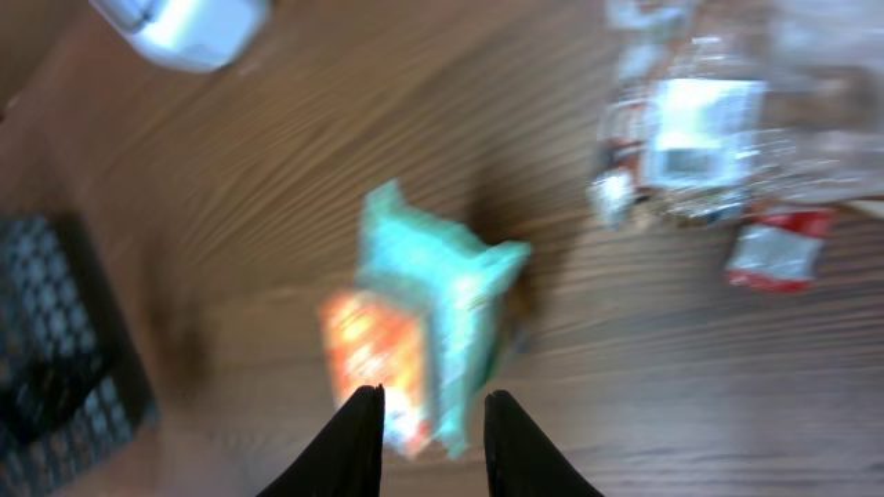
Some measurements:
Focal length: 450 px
For the white barcode scanner, what's the left/right correction for the gripper in m? Use a full sentence. The off-center distance of the white barcode scanner from the gripper centerline is 0.193 m left.
Seen from my wrist camera, is the white barcode scanner above or below my line, and how far in m? Use a full sentence. In the wrist camera image, the vertical offset of the white barcode scanner from the gripper's pointing line is 0.077 m up.
Along the gripper's forward direction, how far do the fingertips have left to the white barcode scanner in m? Use a full sentence. To be level with the white barcode scanner, the gripper must still advance 0.307 m.
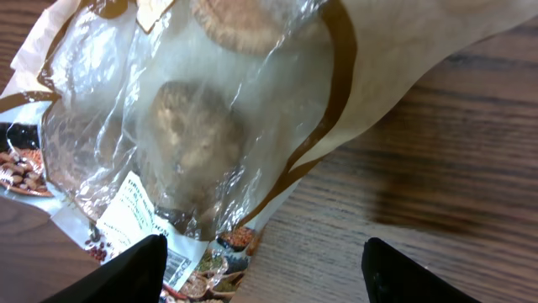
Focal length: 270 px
For the bag located at (181, 101), what's the left/right correction for the gripper in m? Use a full sentence. The off-center distance of the bag located at (181, 101) from the gripper centerline is 0.030 m left.
Seen from my wrist camera, is the bag located at (181, 101) above or below my line, and how far in m? Use a full sentence. In the wrist camera image, the vertical offset of the bag located at (181, 101) from the gripper's pointing line is 0.046 m up.
Along the gripper's forward direction, how far do the fingertips have left to the bag located at (181, 101) in m? Use a full sentence. To be level with the bag located at (181, 101), the gripper must still advance 0.024 m.
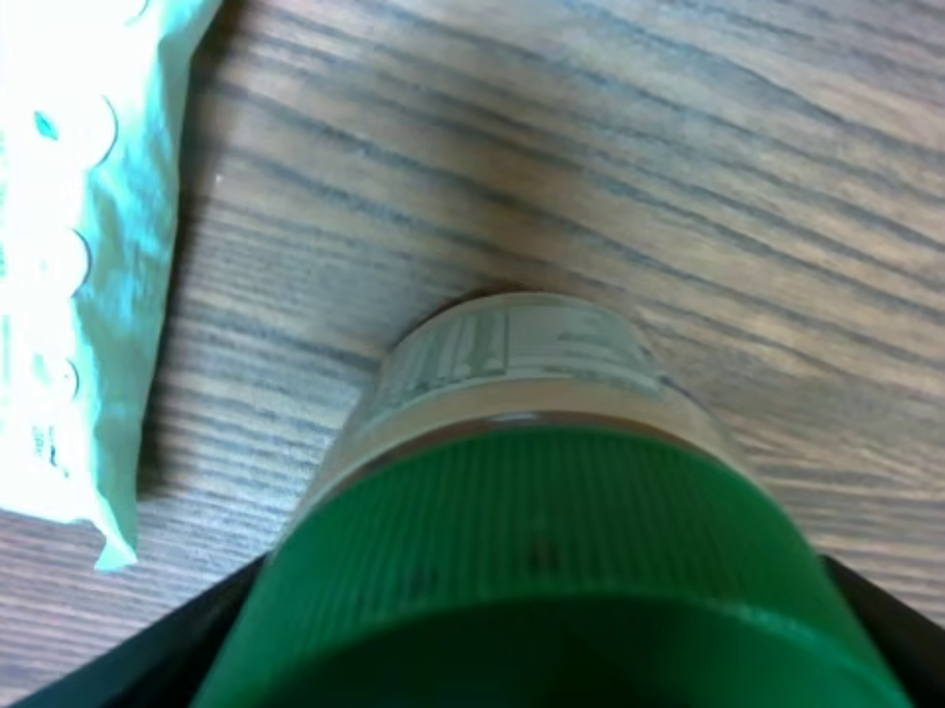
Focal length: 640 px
For the teal wipes packet, what's the left/right correction for the gripper in m? Use a full sentence. The off-center distance of the teal wipes packet from the gripper centerline is 0.063 m left.
Seen from my wrist camera, is the teal wipes packet above or below my line, and how far in m? Use a full sentence. In the wrist camera image, the vertical offset of the teal wipes packet from the gripper's pointing line is 0.070 m up.
Along the gripper's forward direction, how far do the fingertips have left to the teal wipes packet in m? Use a full sentence. To be level with the teal wipes packet, the gripper must still advance 0.015 m.
